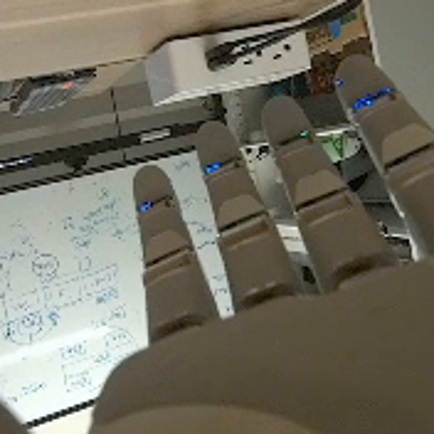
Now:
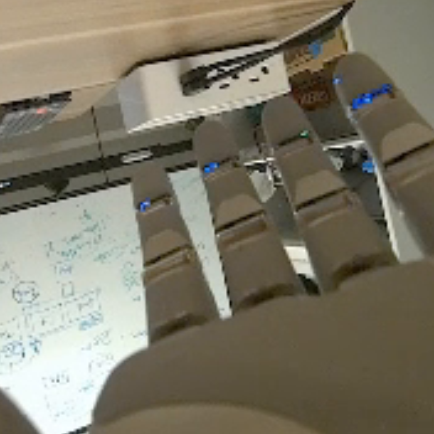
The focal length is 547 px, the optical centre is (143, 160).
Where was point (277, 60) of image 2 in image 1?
[298, 38]
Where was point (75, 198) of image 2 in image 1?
[92, 176]
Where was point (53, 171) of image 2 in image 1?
[71, 148]
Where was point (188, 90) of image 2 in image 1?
[214, 65]
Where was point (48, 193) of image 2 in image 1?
[67, 169]
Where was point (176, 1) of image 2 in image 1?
out of view
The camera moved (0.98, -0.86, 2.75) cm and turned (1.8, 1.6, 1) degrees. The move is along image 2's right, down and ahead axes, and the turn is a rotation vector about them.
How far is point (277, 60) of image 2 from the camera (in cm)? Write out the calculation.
Match in image 1: (298, 38)
Lens distortion: small, but non-square pixels can throw off triangulation
Depth ≈ 46.8 cm
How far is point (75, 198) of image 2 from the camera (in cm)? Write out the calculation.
Match in image 1: (92, 176)
Lens distortion: small
Corrected for the turn = (92, 176) rotated by (-1.8, -1.6, -1) degrees = (77, 194)
Shift in y = 194 - 198 = -4 px, too small to triangulate
Depth ≈ 199.9 cm
